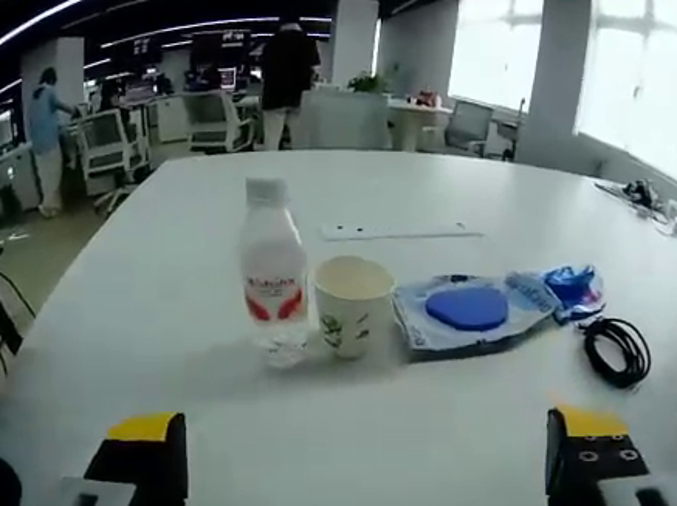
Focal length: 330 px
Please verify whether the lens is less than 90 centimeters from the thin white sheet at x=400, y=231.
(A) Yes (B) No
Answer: (A) Yes
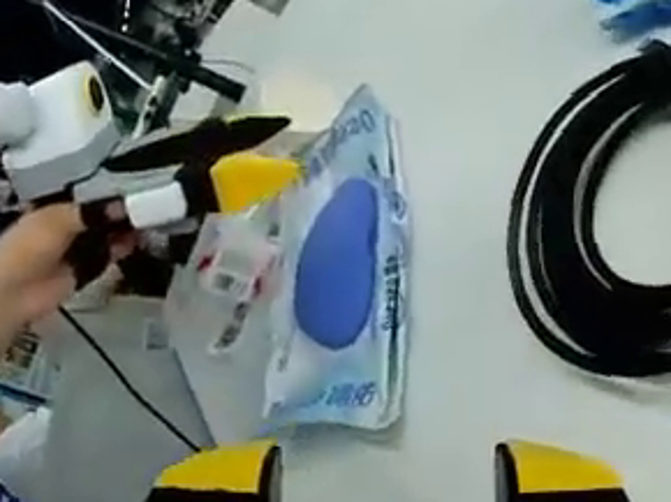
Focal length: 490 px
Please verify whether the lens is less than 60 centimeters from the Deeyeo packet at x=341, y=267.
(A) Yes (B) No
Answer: (A) Yes
